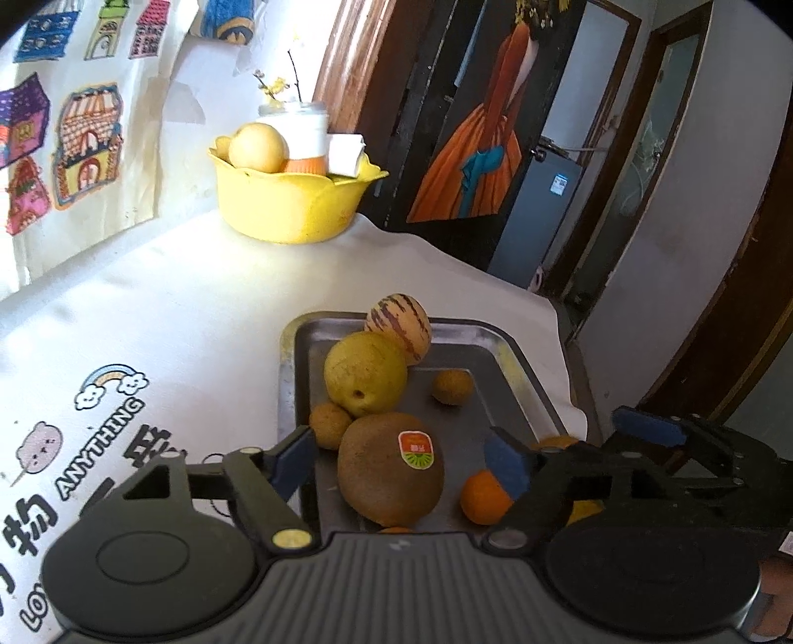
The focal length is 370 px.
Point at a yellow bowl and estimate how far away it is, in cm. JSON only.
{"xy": [292, 202], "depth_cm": 34.4}
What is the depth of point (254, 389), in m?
0.238
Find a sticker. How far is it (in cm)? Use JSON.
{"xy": [416, 451], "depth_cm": 17.7}
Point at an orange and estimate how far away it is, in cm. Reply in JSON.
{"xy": [483, 497], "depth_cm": 19.2}
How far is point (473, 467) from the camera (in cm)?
23.4
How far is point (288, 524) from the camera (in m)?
0.064
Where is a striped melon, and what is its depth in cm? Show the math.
Location: (399, 327)
Endpoints: (376, 302), (429, 345)
Size in the image = √((429 - 376)² + (345 - 302)²) = 68 px
Actual size ≈ 5.1 cm
Depth = focal length × actual size / size in the image = 370 × 5.1 / 68 = 27.7 cm
